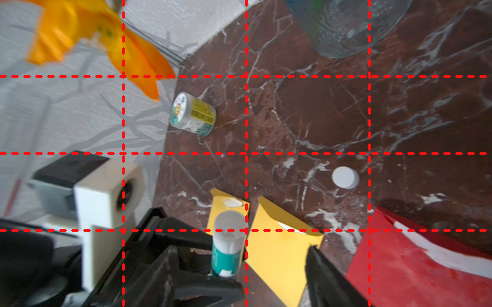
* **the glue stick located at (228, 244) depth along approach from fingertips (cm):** 1.4
